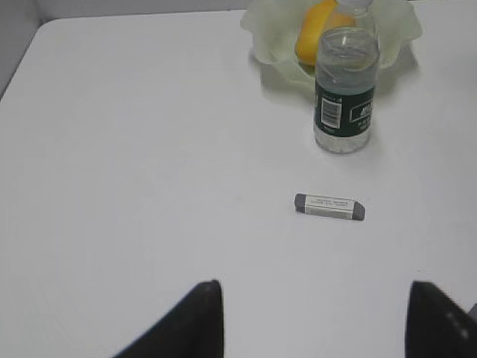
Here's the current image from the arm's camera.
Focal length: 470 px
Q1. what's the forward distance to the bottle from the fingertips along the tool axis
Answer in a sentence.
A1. In the gripper's forward direction, the gap from the tips to the bottle measures 32.6 centimetres.

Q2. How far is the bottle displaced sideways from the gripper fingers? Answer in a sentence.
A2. The side-to-side move that centers the gripper on the bottle is 3.3 centimetres right.

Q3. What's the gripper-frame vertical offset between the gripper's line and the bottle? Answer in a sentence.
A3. In the tool frame, the up-or-down offset from the tool line to the bottle is 3.0 centimetres up.

